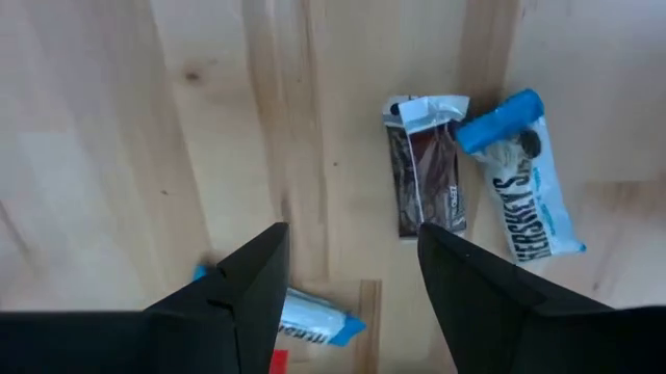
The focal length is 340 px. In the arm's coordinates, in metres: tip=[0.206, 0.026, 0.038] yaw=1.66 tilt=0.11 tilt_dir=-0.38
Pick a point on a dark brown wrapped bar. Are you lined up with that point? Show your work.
Dark brown wrapped bar: at (426, 180)
Going straight down, the gripper lands at: (360, 178)
Offset right in the image ≈ 0.025 m
Offset up in the image ≈ 0.007 m
Image right, in the arm's axes = (cos(yaw), sin(yaw)) = (cos(1.66), sin(1.66)) = (-0.089, 0.996)
Image up, in the arm's axes = (-sin(yaw), cos(yaw)) = (-0.996, -0.089)
Move = offset right * image right + offset up * image up = 0.025 * (-0.089, 0.996) + 0.007 * (-0.996, -0.089) = (-0.009, 0.024) m
Goal = tip + move = (0.206, 0.026) + (-0.009, 0.024) = (0.197, 0.050) m
Distance to move = sqrt((-0.009)^2 + 0.024^2) = 0.026 m
Lined up (within 0.02 m)? 0.026 >= 0.02, so no
